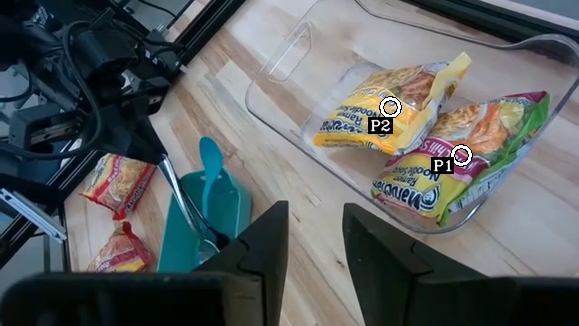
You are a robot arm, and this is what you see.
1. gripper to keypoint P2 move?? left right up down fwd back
3.2 inches right; 0.4 inches up; 6.9 inches forward.
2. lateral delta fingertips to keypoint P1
4.6 inches right.
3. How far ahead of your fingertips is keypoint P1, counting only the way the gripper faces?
4.3 inches.
